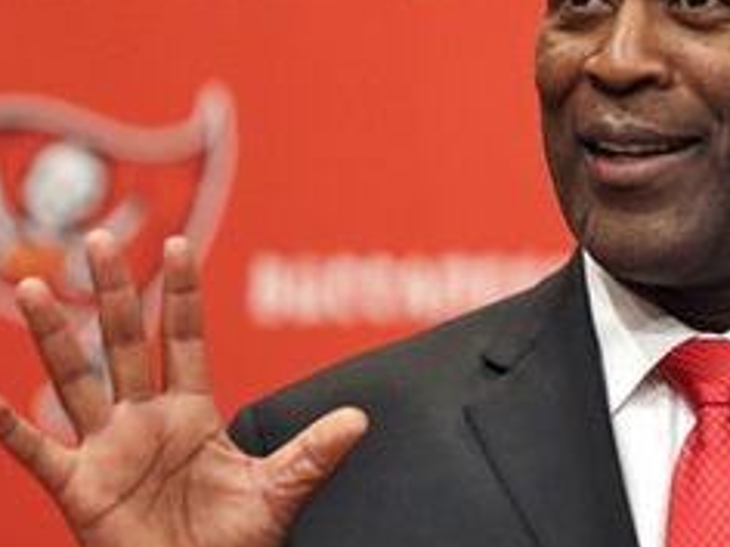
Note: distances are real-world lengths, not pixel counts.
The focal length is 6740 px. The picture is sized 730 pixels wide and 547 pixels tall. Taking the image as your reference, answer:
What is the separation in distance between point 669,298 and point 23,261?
6.57ft

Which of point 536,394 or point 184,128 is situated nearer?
point 536,394

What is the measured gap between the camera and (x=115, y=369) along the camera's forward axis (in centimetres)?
530

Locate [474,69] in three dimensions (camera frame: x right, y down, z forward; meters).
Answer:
(0.13, -0.24, 8.05)

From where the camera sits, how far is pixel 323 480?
531 centimetres

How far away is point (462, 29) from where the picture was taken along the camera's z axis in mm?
8047

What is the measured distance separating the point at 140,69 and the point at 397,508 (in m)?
2.19

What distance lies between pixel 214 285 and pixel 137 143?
0.19 m

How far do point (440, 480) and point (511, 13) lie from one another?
2.21 meters

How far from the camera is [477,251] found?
8.00 meters

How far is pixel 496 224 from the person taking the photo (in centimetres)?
801

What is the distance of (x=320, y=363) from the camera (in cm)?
798

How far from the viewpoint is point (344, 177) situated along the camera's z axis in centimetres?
800

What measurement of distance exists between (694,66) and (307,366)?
7.09 feet

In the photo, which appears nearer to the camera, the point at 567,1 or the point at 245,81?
the point at 567,1

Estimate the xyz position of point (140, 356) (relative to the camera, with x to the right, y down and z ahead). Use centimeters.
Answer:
(-18, 7, 532)

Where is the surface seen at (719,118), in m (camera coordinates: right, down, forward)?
(0.31, -0.14, 5.90)

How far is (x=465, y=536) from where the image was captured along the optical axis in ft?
19.0

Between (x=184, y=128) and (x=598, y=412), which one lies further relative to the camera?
(x=184, y=128)

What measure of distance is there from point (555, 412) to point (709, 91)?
31cm

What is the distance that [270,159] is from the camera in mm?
7998
